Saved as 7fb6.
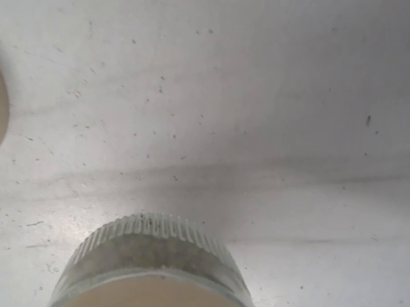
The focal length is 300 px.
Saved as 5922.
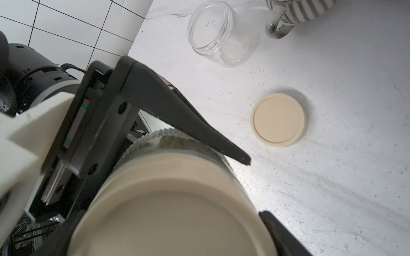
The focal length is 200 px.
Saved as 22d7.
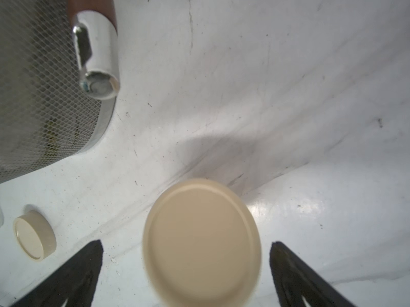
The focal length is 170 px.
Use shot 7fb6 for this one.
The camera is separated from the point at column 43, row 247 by 18.8 cm.
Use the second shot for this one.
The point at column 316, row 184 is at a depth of 32.6 cm.
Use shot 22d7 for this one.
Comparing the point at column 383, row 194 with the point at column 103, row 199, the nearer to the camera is the point at column 383, row 194.
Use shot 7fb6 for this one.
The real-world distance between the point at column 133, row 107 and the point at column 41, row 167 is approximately 7.2 cm.
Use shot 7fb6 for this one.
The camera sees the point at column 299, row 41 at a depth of 17.3 cm.
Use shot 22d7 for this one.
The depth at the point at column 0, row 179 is 12.1 cm.
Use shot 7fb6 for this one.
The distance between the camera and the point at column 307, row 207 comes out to 17.9 cm.
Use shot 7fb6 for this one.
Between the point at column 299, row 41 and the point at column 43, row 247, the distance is 19.3 cm.
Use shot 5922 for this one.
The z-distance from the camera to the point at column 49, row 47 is 49.1 cm.
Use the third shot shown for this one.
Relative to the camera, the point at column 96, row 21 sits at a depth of 7.9 cm.
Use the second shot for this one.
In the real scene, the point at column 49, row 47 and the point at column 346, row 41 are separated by 66.4 cm, point to point.
